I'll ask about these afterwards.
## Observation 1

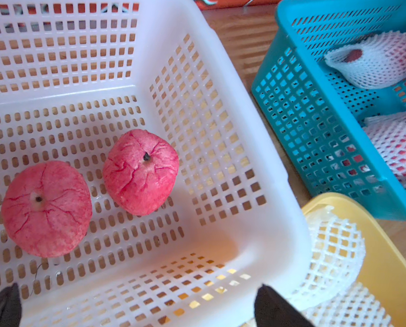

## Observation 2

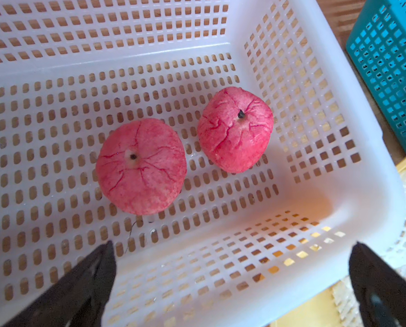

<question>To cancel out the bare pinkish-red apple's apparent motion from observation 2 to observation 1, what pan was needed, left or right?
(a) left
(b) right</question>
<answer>a</answer>
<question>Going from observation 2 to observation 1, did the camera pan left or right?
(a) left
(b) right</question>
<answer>b</answer>
